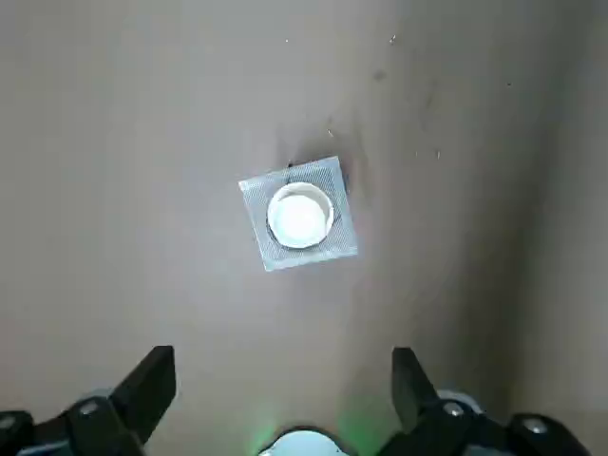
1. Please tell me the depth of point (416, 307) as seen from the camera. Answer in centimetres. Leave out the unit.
63.7
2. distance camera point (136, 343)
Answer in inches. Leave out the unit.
26.8
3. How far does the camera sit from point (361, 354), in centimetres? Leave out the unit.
66.7
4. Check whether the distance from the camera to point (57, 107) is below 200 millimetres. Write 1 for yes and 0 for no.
0
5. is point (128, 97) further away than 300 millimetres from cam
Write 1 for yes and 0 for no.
1
